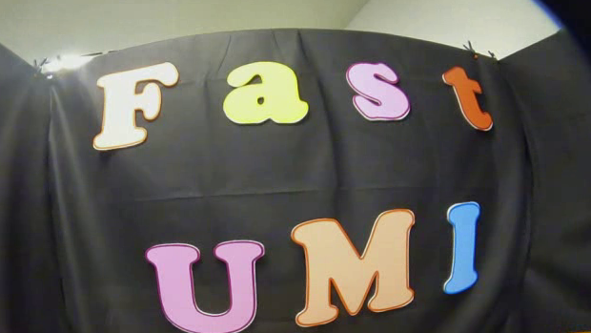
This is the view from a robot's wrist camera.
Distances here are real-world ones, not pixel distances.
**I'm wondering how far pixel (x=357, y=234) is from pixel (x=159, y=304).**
22.3 inches

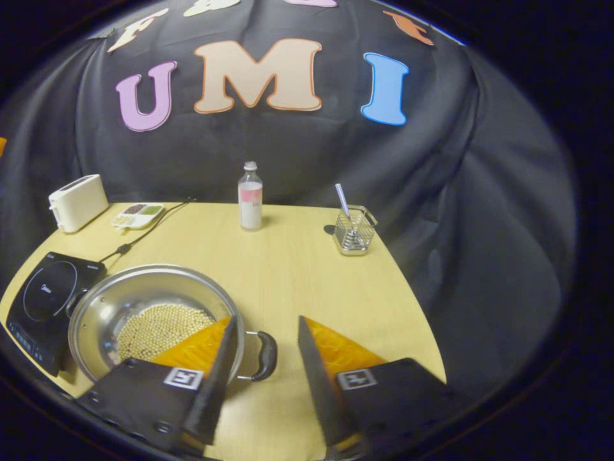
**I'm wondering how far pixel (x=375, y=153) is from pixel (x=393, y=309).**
20.8 inches

